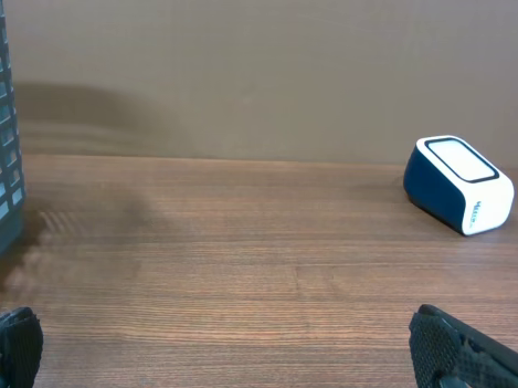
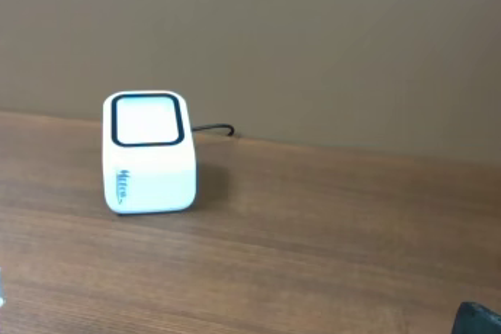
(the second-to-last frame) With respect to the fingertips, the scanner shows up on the right side of the frame.
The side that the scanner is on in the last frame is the left.
